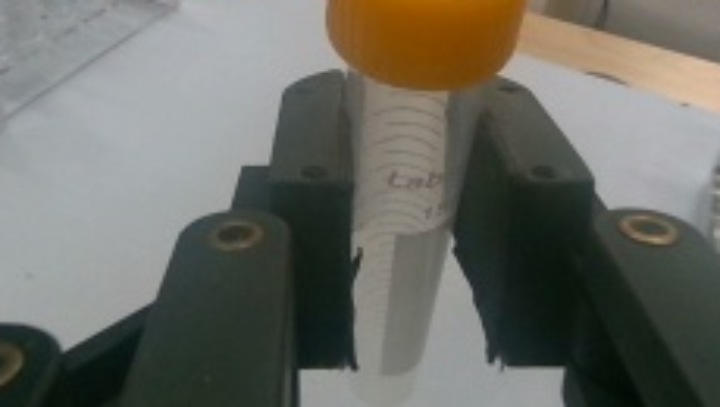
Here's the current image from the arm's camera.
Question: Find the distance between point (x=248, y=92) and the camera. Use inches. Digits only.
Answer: 15

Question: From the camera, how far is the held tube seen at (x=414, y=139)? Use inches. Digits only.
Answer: 3

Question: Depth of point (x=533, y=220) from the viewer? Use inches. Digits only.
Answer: 3

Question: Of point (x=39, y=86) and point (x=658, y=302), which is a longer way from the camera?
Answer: point (x=39, y=86)

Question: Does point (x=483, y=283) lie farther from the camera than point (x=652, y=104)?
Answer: No

